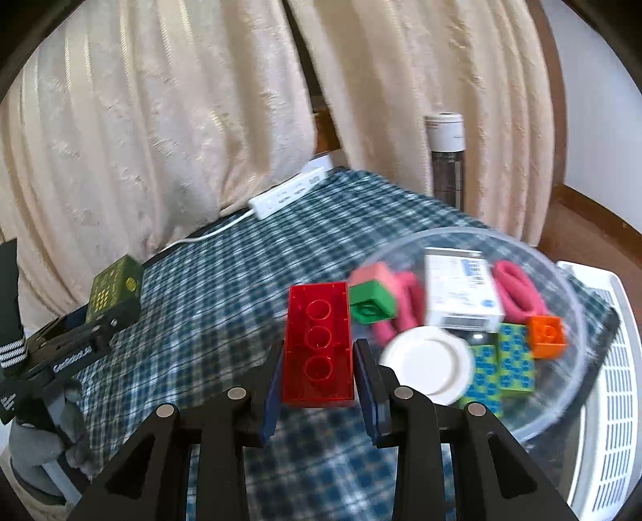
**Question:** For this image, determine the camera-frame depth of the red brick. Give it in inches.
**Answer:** 4.7 inches

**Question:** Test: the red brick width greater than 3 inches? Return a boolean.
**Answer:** false

